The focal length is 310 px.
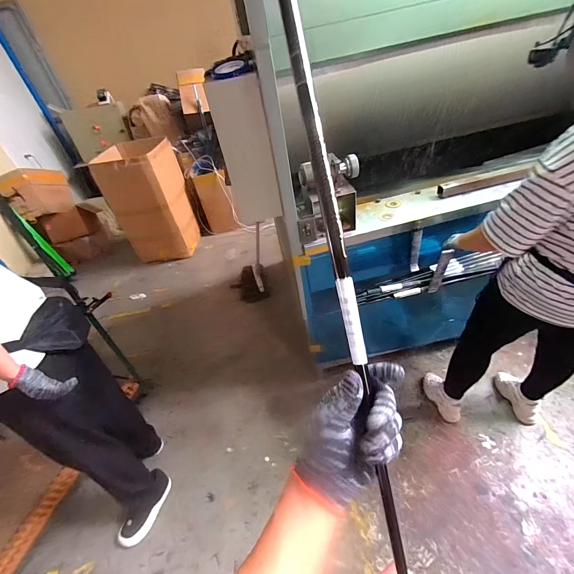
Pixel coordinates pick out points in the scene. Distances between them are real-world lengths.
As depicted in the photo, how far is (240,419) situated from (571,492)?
1.329 metres

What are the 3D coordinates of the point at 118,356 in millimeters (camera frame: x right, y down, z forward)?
(-792, 327, 1442)

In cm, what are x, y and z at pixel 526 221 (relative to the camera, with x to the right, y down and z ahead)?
(56.2, -15.4, 72.0)

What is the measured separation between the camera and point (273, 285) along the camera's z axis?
6.894 feet

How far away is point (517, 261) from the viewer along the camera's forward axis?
827mm

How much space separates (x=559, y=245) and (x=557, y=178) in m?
0.174

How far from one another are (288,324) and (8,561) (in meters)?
1.476

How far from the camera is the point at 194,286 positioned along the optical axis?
7.680 ft

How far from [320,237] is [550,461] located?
1.227 metres

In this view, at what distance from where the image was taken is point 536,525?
3.436 ft

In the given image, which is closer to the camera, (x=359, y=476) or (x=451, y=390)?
(x=359, y=476)

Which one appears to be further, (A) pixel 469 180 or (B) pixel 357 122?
(B) pixel 357 122

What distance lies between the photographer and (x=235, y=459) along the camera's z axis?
1.294m

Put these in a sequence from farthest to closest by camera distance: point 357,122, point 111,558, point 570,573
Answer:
point 357,122
point 111,558
point 570,573

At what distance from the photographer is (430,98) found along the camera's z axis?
4.389 feet

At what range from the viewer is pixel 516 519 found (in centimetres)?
106.2

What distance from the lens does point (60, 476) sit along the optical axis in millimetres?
1216

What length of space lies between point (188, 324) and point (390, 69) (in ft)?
5.999

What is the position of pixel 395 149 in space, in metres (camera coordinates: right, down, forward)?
(0.557, -0.705, 1.576)

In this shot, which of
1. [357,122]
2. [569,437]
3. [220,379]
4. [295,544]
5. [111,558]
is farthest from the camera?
[220,379]

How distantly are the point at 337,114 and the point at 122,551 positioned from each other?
2063 mm

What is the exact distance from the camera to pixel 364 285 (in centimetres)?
143.0
